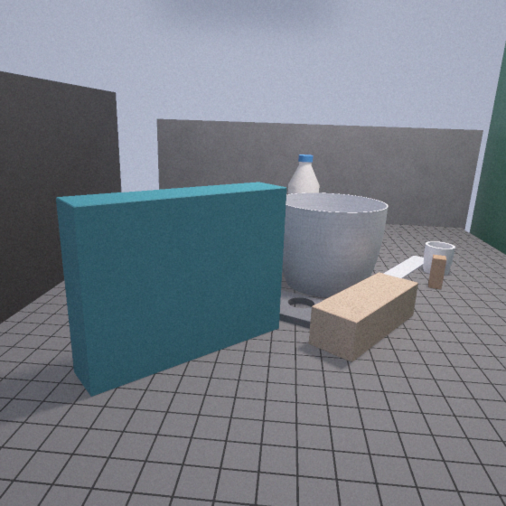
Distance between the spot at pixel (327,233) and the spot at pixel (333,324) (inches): 6.6
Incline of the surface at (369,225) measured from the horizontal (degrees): 89
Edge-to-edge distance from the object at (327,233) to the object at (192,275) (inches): 3.8
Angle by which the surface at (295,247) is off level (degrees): 84
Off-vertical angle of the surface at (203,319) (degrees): 0
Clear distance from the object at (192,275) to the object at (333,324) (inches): 2.0
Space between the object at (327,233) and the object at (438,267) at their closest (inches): 3.7
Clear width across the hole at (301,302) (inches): 1.5
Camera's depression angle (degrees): 17
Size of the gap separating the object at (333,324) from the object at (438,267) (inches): 5.2
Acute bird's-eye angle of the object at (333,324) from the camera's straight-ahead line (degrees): 41
